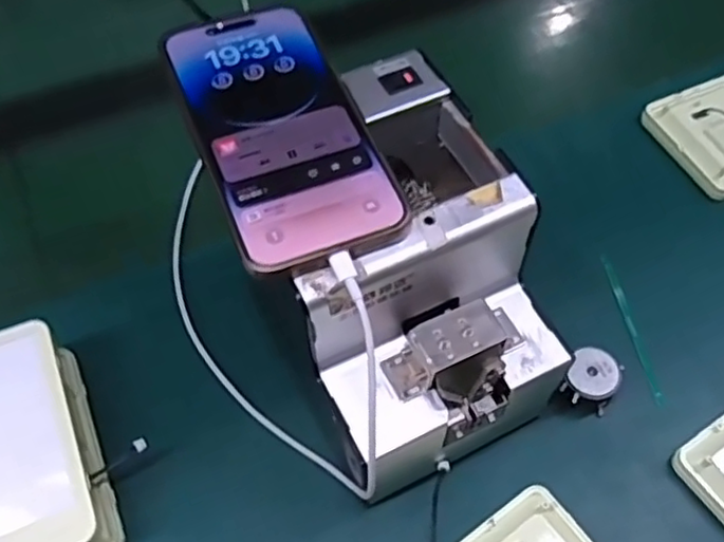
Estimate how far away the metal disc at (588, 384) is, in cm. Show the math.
Edges: (598, 348), (574, 404)
Real size ≈ 3.8 cm
Size in the image = √((598 − 574)² + (404 − 348)²) = 61 px
Focal length ≈ 700 px
Distance = focal length × real size / size in the image = 700 × 3.8 / 61 = 43.6 cm
